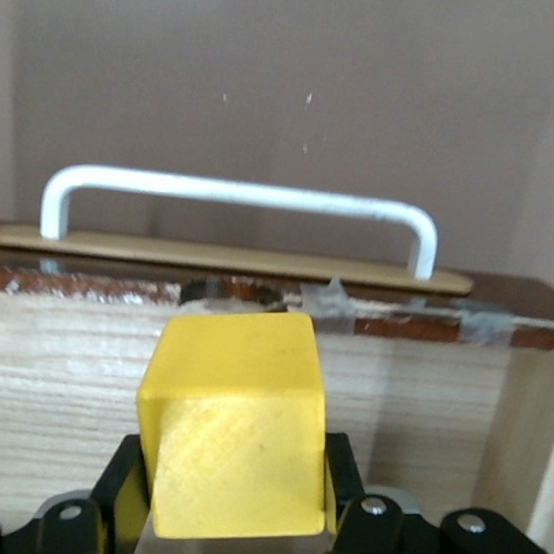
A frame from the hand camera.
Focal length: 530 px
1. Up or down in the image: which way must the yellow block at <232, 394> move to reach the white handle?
up
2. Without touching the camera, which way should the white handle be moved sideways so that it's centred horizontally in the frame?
right
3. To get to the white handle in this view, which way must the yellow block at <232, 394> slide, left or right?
left
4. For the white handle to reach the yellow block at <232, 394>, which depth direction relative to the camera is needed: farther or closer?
closer
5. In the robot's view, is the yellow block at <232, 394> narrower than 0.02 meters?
no
